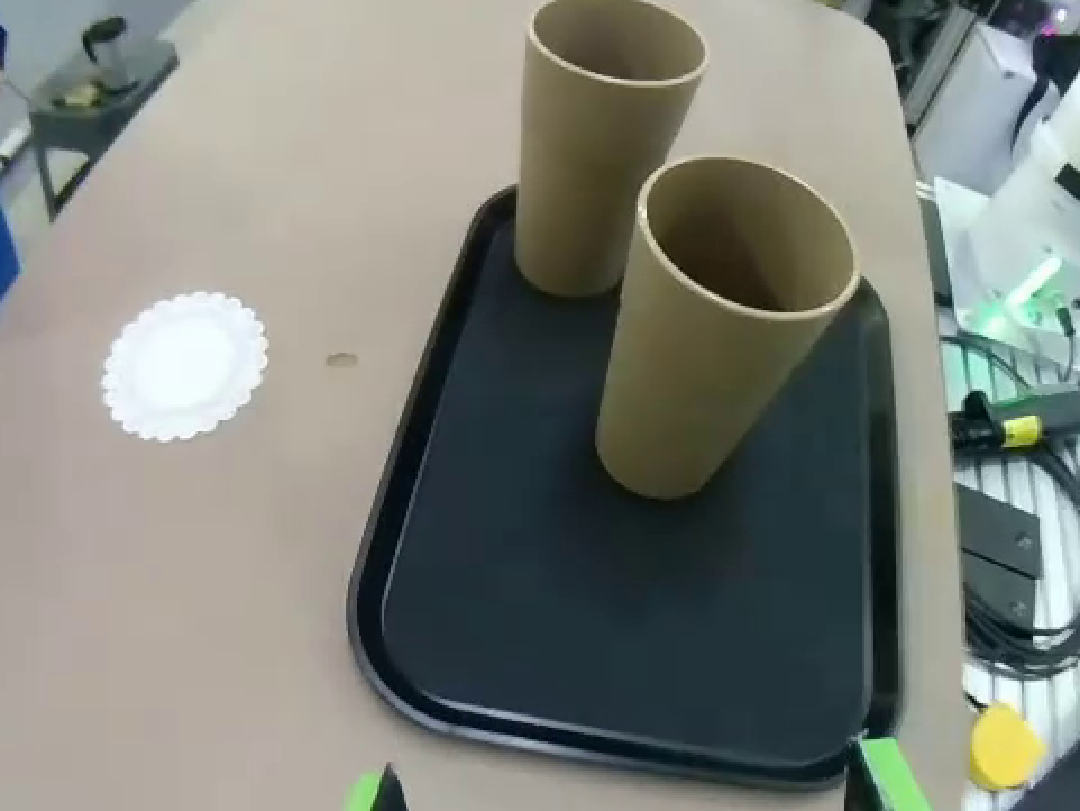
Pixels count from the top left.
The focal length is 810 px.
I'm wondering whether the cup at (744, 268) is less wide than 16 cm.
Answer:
yes
